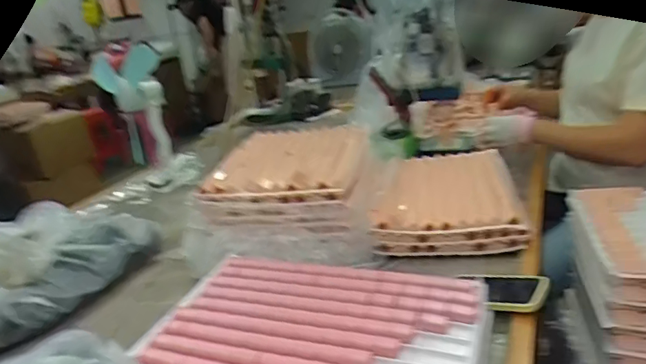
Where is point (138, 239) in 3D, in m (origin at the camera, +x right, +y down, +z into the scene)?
(-0.424, 0.132, 1.134)

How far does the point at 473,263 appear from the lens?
0.88 metres

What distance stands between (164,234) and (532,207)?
863 millimetres

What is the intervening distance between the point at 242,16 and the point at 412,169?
1.22 meters

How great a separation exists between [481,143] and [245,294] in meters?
0.94

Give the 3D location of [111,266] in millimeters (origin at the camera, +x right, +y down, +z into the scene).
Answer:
(-417, 166, 971)

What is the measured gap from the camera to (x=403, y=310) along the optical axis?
26.35 inches

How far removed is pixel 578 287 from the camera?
1100 mm

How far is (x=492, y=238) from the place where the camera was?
886mm

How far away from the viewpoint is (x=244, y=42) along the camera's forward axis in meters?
2.09

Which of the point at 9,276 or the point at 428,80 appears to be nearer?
the point at 9,276

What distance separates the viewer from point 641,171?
3.818 ft

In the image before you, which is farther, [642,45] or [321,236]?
[642,45]

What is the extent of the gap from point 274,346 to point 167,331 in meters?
0.17

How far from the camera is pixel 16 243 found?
938 millimetres

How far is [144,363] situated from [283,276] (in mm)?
236

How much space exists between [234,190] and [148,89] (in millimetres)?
617

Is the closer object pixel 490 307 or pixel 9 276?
pixel 490 307

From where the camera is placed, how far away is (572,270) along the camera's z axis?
1082mm

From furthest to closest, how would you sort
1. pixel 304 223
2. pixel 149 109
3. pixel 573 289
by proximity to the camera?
pixel 149 109, pixel 573 289, pixel 304 223

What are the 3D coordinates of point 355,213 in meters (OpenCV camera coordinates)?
(0.057, 0.056, 0.877)

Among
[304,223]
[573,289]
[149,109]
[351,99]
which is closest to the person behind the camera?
[304,223]

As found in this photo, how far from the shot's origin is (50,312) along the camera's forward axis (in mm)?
858
